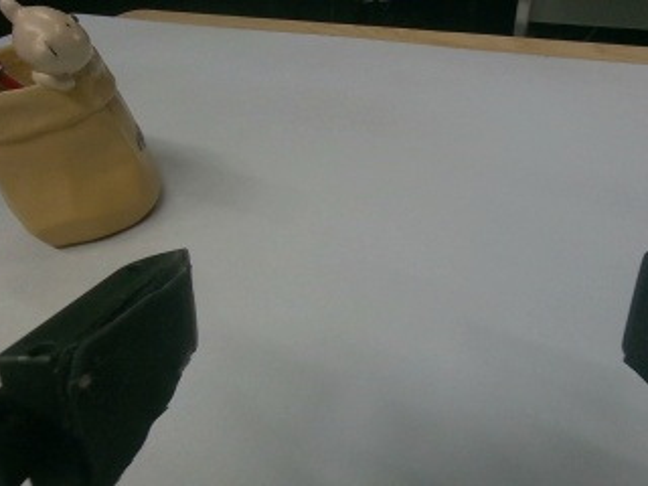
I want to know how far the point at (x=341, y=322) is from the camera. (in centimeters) That's 17.6 centimeters.
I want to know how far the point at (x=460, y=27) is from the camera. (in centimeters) That's 160.3 centimeters.
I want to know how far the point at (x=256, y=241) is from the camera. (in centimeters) That's 22.0 centimeters.
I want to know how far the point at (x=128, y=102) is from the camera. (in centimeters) That's 36.7 centimeters.
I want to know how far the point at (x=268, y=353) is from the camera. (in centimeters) That's 17.1 centimeters.
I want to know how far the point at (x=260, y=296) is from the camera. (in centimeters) That's 19.3 centimeters.
